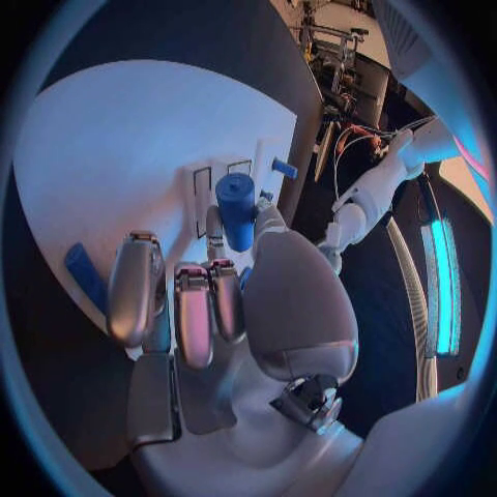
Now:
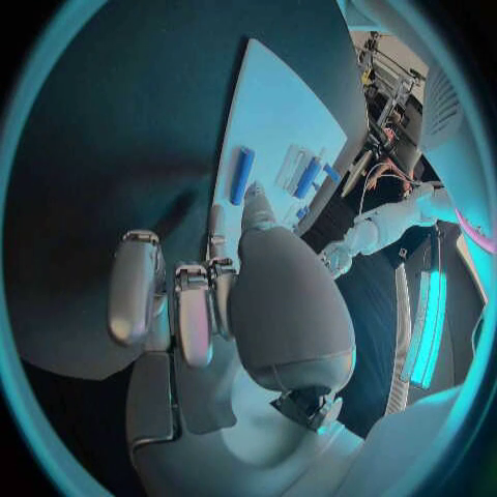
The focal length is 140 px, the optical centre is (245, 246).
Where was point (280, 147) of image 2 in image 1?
[156, 188]
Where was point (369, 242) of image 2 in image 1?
[357, 229]
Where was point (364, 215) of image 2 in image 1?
[343, 198]
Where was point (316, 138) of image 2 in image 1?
[237, 132]
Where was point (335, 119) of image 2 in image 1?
[266, 93]
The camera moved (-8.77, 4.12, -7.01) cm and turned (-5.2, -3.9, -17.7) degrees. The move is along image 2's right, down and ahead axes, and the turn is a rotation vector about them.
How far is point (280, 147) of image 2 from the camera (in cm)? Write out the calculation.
Same point in image 1: (156, 188)
Lens distortion: too large to triangulate
Estimated depth ≈ 15.5 cm
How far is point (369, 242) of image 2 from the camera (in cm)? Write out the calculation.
Same point in image 1: (357, 229)
Lens distortion: too large to triangulate
Estimated depth ≈ 33.1 cm
